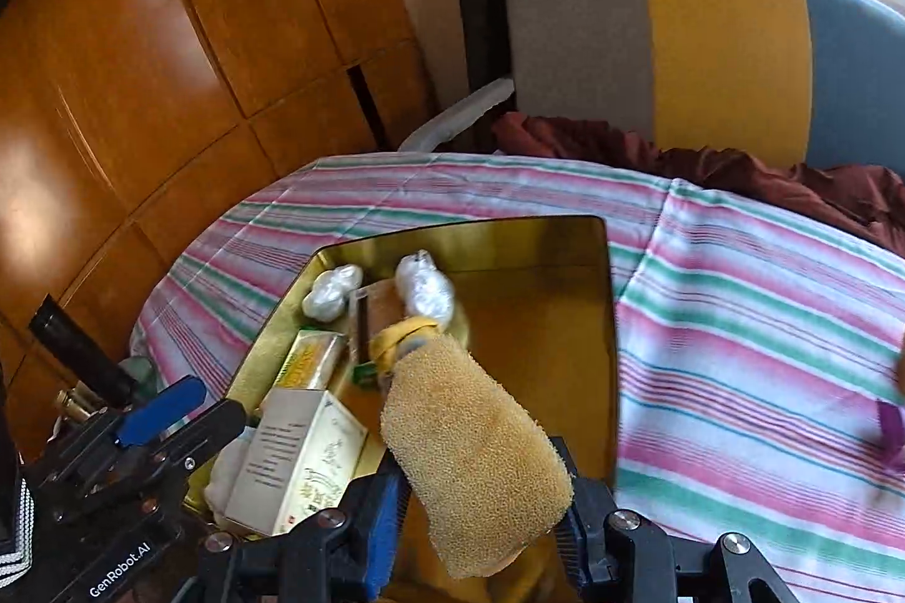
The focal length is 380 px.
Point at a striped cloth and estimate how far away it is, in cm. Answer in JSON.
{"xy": [763, 323], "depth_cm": 22.9}
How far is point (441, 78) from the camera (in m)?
1.19
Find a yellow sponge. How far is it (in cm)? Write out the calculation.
Location: (489, 479)
Edge pixels: (412, 487), (529, 415)
Size in the image = √((529 − 412)² + (487 − 415)²) = 137 px
True size ≈ 3.5 cm
Depth = focal length × true size ÷ size in the image = 380 × 3.5 ÷ 137 = 9.7 cm
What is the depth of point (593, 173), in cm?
40.0
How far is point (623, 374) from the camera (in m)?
0.24
